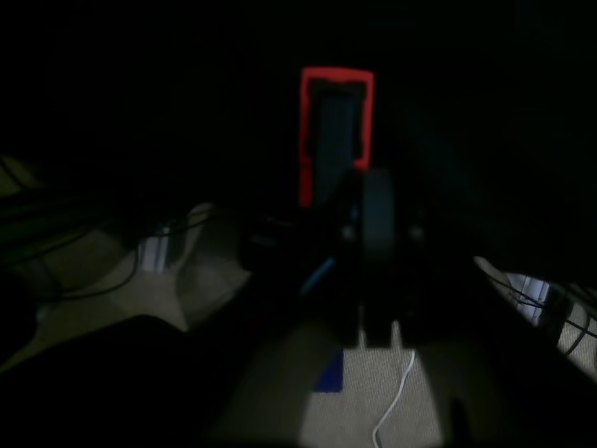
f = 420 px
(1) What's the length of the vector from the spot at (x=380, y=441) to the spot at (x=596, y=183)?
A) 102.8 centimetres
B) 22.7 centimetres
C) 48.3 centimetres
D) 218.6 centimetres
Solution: A
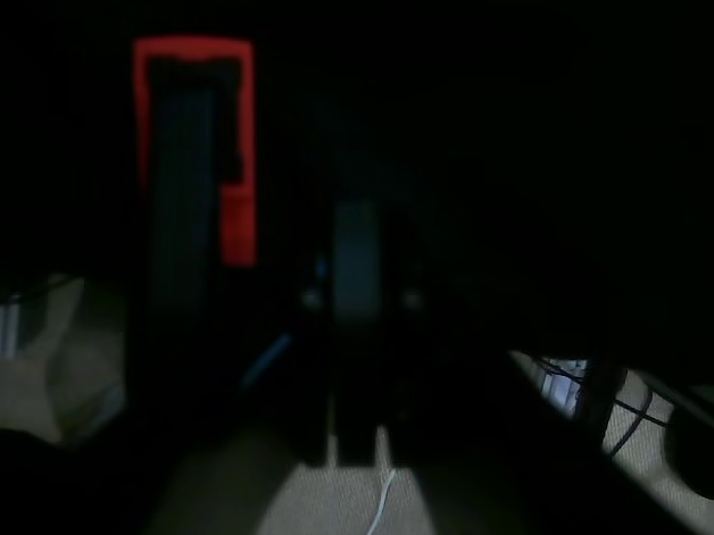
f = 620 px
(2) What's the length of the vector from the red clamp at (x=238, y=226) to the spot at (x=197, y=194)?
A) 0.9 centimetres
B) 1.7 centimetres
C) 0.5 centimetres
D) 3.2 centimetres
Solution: D
